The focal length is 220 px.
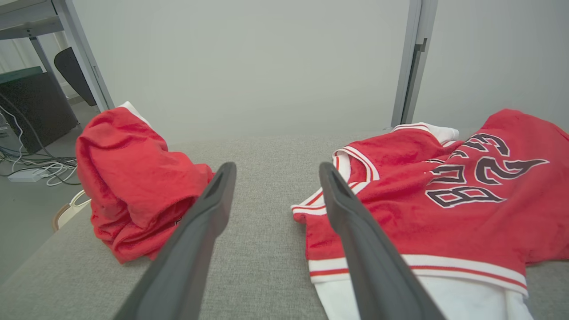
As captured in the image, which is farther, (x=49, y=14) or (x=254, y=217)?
(x=49, y=14)

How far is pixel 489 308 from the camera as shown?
0.144 m

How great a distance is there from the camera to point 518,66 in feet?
1.915

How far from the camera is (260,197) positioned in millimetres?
276

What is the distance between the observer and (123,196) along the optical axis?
18.9 centimetres

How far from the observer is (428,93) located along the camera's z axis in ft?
2.162

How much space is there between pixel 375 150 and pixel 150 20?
748mm

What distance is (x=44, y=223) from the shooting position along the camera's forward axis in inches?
33.14

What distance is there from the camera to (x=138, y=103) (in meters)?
0.793

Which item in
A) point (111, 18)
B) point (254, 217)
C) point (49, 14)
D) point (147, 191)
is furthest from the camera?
point (49, 14)

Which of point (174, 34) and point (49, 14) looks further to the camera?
point (49, 14)

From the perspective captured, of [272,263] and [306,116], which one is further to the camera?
[306,116]

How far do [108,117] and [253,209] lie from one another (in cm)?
20.8

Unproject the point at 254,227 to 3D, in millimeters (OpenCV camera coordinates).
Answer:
(-33, 78, 236)

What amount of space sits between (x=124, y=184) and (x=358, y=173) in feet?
0.851

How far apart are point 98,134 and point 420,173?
34.8 centimetres

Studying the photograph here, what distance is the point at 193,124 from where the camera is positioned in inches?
32.14

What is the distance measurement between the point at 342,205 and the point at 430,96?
0.750 m

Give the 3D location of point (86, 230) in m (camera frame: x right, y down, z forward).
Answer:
(-0.253, 0.096, 0.270)

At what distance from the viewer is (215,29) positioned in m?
0.638

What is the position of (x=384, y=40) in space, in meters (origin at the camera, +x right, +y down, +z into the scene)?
(0.278, -0.320, 0.601)

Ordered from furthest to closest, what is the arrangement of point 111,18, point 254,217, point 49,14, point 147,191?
point 49,14, point 111,18, point 254,217, point 147,191

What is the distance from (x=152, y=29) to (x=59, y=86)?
1429mm
